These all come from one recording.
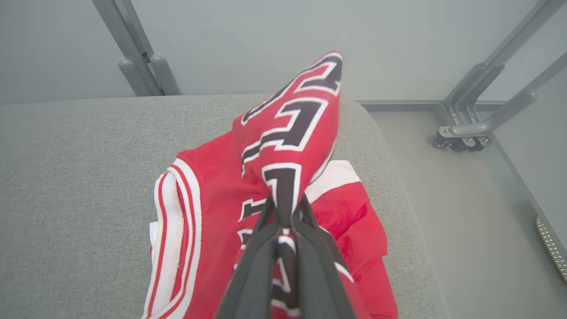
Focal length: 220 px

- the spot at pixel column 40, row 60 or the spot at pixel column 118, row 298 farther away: The spot at pixel column 40, row 60
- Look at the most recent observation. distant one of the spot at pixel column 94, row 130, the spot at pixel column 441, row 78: The spot at pixel column 441, row 78
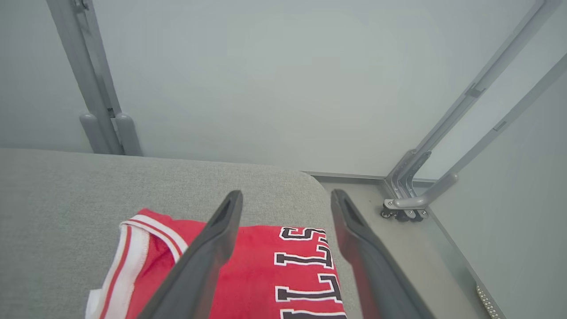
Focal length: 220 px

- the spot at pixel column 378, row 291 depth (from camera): 6 cm
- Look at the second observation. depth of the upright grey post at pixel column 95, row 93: 49 cm
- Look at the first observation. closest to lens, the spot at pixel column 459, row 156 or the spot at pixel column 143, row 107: The spot at pixel column 143, row 107
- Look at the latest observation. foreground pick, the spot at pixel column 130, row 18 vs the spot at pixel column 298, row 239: The spot at pixel column 298, row 239
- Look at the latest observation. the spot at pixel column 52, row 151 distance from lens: 29 cm
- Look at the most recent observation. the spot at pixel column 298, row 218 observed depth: 31 cm
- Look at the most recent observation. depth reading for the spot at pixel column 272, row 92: 56 cm
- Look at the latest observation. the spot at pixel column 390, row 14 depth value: 46 cm
